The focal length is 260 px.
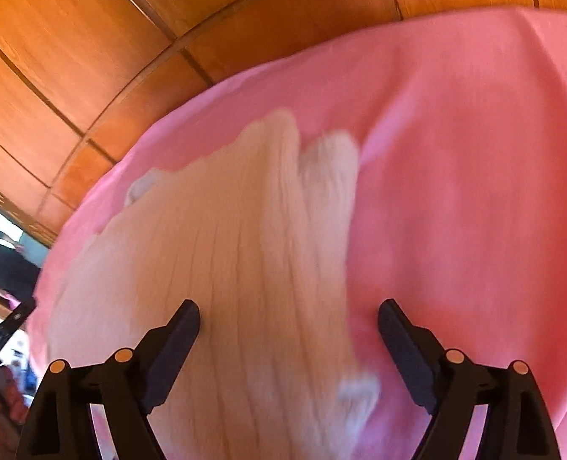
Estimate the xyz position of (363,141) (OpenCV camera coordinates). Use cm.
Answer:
(5.6, -6.3, 17.3)

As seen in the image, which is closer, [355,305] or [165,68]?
[355,305]

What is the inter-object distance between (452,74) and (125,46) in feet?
1.744

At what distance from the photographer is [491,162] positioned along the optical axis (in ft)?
0.393

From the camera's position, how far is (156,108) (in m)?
0.473

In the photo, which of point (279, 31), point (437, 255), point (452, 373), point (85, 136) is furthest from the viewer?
point (85, 136)

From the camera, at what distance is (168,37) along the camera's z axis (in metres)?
0.341

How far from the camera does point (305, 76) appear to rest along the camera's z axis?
284mm

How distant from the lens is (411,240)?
5.00 inches

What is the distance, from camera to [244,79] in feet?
1.275

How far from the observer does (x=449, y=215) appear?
0.123 metres

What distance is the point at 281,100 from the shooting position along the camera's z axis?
280mm

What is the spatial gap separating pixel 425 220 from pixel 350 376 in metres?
0.090

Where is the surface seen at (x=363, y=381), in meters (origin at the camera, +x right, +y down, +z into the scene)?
(0.035, 0.066, 0.097)

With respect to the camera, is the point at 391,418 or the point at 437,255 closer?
the point at 391,418

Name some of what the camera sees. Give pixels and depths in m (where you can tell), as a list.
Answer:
- sweater [237,269]
- pink bedspread [477,185]: 0.120 m

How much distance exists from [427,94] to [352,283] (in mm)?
164

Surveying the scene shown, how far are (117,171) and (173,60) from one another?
313 mm
